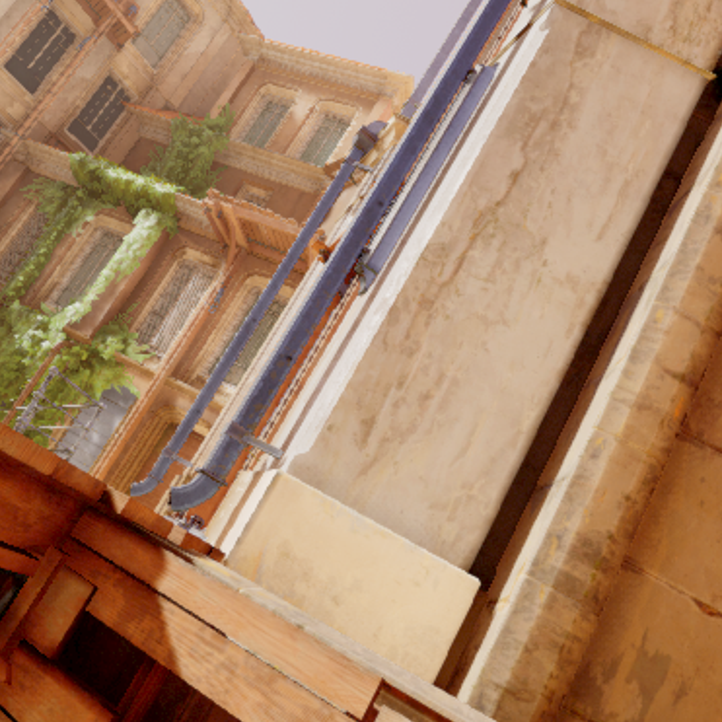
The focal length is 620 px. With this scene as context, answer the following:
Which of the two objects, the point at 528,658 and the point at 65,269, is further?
the point at 65,269

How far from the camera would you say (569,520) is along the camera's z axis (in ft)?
8.75

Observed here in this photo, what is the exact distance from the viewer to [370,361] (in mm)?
3184

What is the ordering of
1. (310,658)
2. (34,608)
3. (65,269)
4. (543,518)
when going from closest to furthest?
(310,658) → (34,608) → (543,518) → (65,269)

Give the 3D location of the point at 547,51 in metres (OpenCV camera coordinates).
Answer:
(1.05, -1.72, 4.00)

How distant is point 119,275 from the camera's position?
633 inches

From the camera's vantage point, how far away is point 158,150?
71.6 ft

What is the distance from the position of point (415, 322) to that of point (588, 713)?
197 cm

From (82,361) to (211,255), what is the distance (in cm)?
424

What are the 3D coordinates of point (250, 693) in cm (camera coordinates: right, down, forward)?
(-33, 101, 173)

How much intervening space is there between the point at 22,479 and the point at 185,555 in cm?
66

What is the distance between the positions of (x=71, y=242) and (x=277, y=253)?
6.04 m

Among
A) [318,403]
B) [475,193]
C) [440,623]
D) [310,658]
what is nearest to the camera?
[310,658]

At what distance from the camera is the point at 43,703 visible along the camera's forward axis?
187 cm

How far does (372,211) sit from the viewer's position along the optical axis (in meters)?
3.67

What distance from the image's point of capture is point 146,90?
889 inches

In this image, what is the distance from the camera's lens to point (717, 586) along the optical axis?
276 centimetres

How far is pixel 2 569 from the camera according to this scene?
6.52ft

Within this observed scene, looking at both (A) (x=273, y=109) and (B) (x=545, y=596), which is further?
(A) (x=273, y=109)

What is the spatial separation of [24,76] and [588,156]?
70.0 feet

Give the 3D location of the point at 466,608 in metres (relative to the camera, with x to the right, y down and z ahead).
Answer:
(0.48, 1.14, 2.75)

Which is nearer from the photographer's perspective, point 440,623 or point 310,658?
point 310,658

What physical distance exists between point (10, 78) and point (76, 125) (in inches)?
85.9
